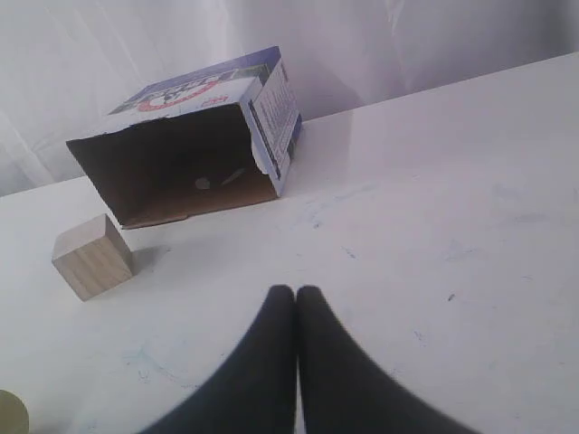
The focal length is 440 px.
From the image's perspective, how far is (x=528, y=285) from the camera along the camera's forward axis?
1.083 ft

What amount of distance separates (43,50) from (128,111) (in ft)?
1.210

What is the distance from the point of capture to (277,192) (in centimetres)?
55.3

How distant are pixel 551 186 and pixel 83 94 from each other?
81.0cm

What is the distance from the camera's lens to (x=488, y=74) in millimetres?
655

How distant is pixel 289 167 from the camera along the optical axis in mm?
615

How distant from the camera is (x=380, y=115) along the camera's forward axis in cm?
66.4

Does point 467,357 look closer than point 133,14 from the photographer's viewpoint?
Yes

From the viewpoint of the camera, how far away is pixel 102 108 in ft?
2.888

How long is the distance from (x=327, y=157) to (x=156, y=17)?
0.401m

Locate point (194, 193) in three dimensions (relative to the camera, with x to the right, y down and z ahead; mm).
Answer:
(-135, -8, 637)

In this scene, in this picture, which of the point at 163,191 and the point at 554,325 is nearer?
the point at 554,325

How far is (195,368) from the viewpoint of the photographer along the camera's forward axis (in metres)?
0.369

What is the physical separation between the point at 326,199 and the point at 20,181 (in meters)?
0.835

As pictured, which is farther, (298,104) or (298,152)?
(298,104)

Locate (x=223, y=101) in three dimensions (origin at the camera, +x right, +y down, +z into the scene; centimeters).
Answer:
(-7.2, -10.9, 49.9)

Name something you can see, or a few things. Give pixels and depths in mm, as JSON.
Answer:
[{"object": "box", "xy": [185, 150], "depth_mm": 746}, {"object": "cube", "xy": [93, 257], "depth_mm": 489}]

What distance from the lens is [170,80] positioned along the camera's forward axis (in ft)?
2.298
